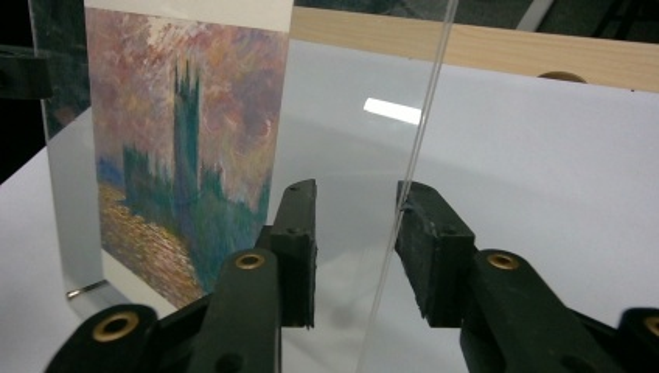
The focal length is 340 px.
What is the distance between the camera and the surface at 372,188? 9.5 cm
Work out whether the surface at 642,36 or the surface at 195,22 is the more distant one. the surface at 642,36
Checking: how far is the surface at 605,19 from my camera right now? 121.1 cm
